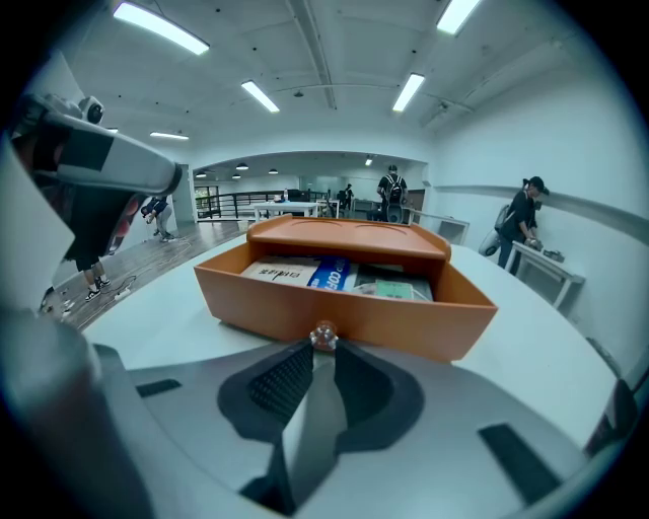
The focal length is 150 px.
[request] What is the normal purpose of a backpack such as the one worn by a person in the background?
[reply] It is normally used for carrying personal belongings on one's back.
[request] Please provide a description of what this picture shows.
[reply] A robotic gripper is positioned at an orange, open-topped container of packaged items on a white table, in a large room with several people in the background.
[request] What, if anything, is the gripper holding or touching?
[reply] The tips of the gripper are at a small, clear knob on the front of the orange container.
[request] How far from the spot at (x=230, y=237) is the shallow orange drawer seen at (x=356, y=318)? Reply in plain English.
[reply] ~3632 mm
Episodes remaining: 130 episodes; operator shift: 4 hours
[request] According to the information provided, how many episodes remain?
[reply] 130 episodes
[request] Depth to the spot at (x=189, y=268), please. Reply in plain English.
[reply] Roughly 244 mm.
